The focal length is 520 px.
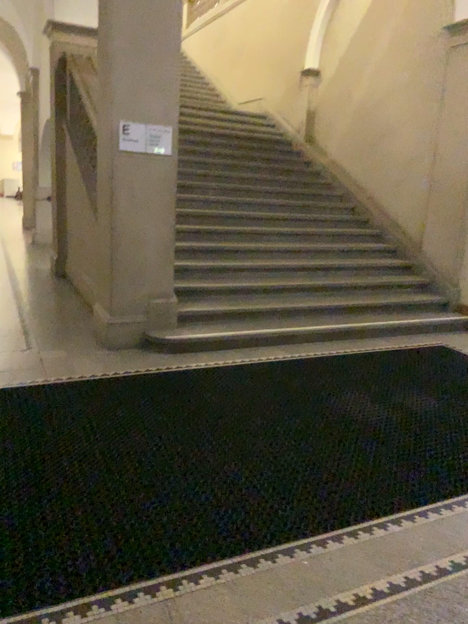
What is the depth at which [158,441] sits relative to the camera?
2.89 metres

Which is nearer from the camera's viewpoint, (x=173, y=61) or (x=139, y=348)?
(x=173, y=61)

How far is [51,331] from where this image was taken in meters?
4.72

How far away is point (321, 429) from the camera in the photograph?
10.3 ft

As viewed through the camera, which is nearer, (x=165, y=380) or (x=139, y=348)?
(x=165, y=380)

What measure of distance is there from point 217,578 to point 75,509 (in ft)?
2.34

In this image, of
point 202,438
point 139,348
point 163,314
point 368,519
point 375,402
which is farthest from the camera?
point 163,314

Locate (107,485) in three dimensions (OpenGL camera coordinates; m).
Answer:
(-0.59, -0.84, -2.42)

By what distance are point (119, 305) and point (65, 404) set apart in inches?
50.8

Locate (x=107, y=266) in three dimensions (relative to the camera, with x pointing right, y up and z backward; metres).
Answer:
(-1.07, 0.33, -4.38)

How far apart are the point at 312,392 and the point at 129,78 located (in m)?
2.75

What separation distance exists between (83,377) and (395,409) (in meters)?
2.20

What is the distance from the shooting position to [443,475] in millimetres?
2684

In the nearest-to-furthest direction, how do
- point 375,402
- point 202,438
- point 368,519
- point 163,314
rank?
point 368,519
point 202,438
point 375,402
point 163,314

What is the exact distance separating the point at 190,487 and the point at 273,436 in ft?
2.38

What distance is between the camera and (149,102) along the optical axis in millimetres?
4016

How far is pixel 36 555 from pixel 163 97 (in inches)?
131

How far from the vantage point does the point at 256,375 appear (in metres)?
4.00

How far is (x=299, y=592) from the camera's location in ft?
6.12

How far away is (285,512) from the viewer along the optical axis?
2.30 m

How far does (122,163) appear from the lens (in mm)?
4164

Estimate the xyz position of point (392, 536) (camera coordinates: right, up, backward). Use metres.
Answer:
(0.68, -0.98, -2.20)

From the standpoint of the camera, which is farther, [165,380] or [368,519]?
[165,380]
